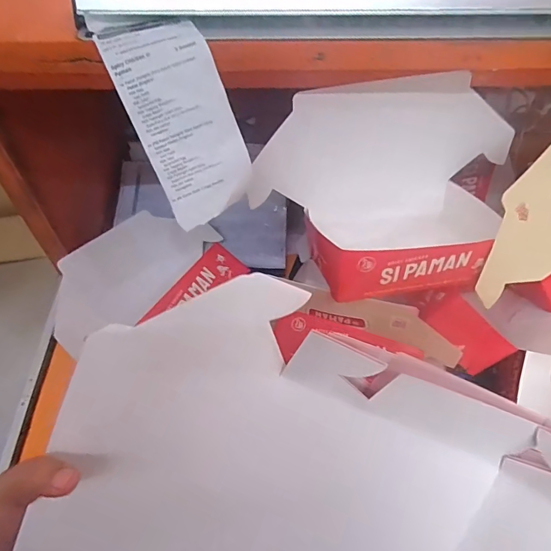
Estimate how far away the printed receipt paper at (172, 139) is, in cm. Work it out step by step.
Edges: (133, 29), (220, 214)
Real size ≈ 17.2 cm
Size in pixels = √((220 − 133)² + (214 − 29)²) = 204 px
Focal length ≈ 430 px
Distance from the camera = focal length × real size ÷ size in pixels = 430 × 17.2 ÷ 204 = 36.3 cm
